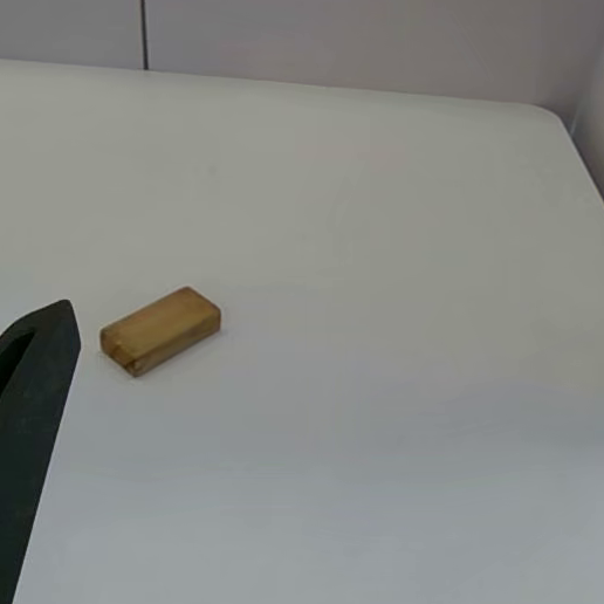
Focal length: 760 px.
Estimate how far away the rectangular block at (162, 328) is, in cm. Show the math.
Actual size ≈ 6.3 cm
Opposite edges: (111, 357), (211, 302)
Apparent size = √((211 − 111)² + (357 − 302)²) = 114 px
Depth = focal length × actual size ÷ apparent size = 760 × 6.3 ÷ 114 = 42.0 cm
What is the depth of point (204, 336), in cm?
41.0
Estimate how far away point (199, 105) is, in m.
0.64
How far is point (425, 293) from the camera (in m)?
0.46
